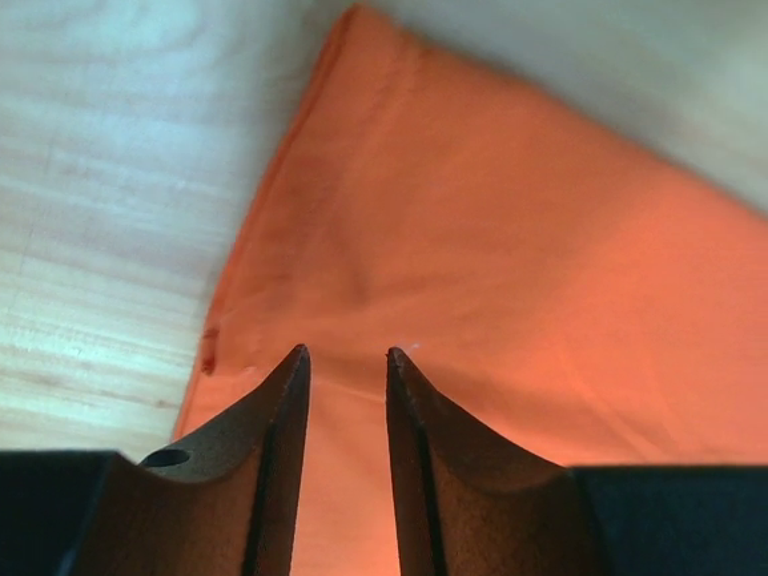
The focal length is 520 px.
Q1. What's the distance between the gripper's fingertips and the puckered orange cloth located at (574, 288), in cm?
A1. 8 cm

